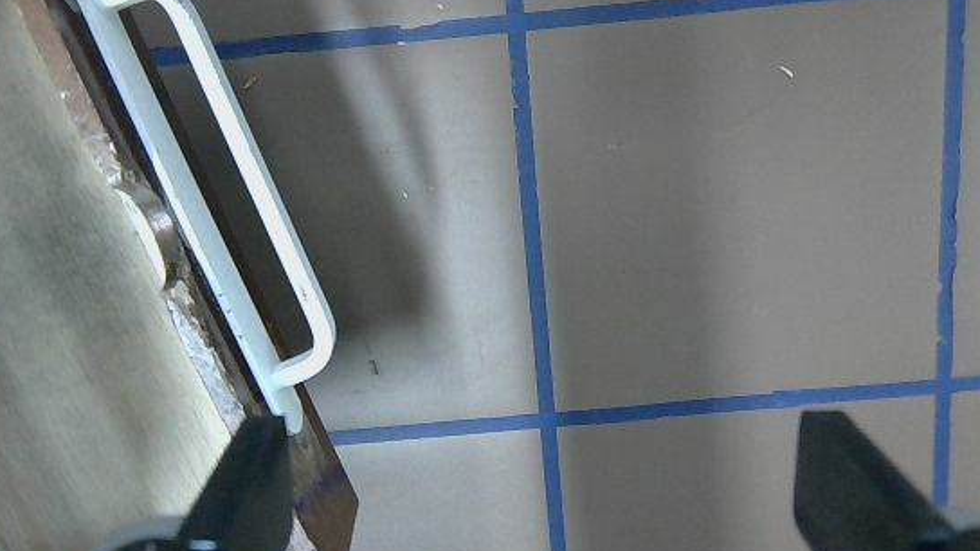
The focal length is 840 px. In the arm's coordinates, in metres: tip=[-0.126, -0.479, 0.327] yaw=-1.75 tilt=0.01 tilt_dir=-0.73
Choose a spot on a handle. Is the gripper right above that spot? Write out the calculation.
Handle: pixel (99, 0)
Where the gripper would land: (512, 179)
Error right in the picture ≈ -0.156 m
Error up in the picture ≈ 0.094 m
Picture right, in the arm's axes = (cos(yaw), sin(yaw)) = (cos(-1.75), sin(-1.75)) = (-0.178, -0.984)
Picture up, in the arm's axes = (-sin(yaw), cos(yaw)) = (0.984, -0.178)
Move = error right × picture right + error up × picture up = -0.156 × (-0.178, -0.984) + 0.094 × (0.984, -0.178) = (0.120, 0.137) m
Target = tip + move = (-0.126, -0.479) + (0.120, 0.137) = (-0.006, -0.342) m
Length of the move = √(0.120² + 0.137²) = 0.182 m
Lined up (within 0.02 m)? 0.182 ≥ 0.02, so no
